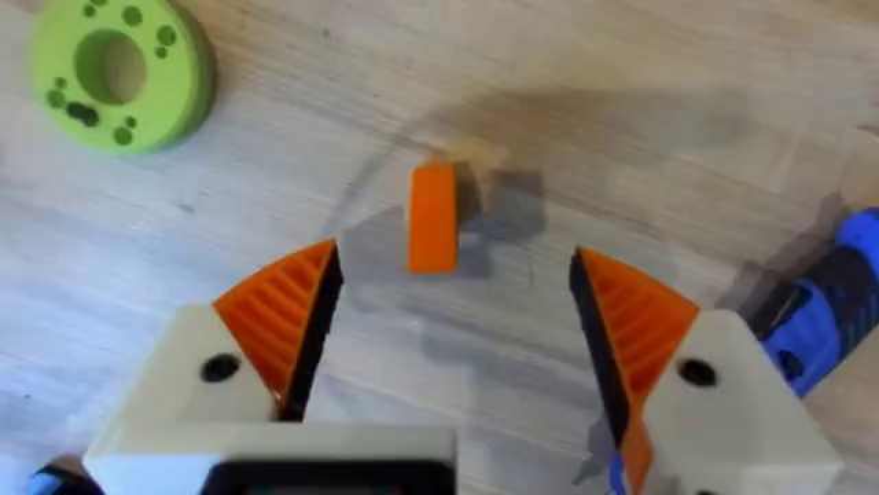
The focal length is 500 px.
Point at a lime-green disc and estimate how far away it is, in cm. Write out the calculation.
Pixel: (135, 124)
Endpoints: (33, 76), (214, 76)
Apparent size = 214 − 33 = 181 px
Physical size ≈ 9.0 cm
Depth = focal length × physical size ÷ apparent size = 500 × 9.0 ÷ 181 = 24.9 cm
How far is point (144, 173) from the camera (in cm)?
28.7
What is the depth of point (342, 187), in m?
0.285
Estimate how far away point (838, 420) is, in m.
0.306
